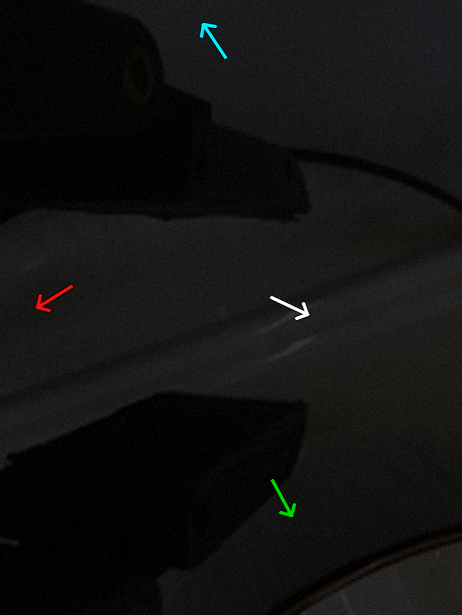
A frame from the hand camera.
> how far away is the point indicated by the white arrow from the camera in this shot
0.130 m
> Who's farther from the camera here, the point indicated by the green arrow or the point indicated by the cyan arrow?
the point indicated by the cyan arrow
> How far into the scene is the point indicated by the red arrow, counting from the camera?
0.146 m
